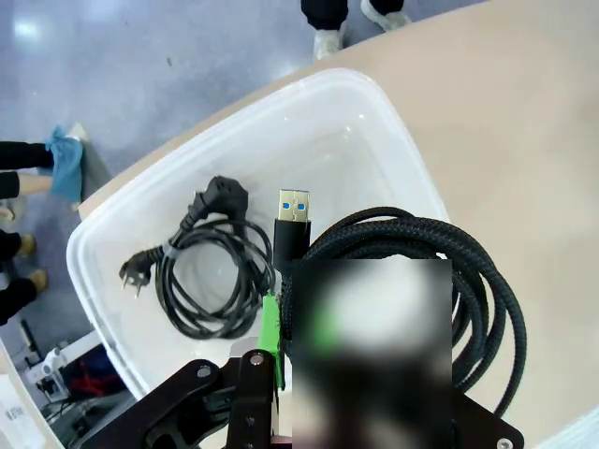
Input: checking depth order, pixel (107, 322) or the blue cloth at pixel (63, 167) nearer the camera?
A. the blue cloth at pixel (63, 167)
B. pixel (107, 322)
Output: B
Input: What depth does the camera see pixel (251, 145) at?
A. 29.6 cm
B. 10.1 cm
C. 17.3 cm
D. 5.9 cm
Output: A
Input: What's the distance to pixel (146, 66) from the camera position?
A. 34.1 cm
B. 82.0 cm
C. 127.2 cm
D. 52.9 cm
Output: C
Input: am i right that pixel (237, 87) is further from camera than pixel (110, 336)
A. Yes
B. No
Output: A
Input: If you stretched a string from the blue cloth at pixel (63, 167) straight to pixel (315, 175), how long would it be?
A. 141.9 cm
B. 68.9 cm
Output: A
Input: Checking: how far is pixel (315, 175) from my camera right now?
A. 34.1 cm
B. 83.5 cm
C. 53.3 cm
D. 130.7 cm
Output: A
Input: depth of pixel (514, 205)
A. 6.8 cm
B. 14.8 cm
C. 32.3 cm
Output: C
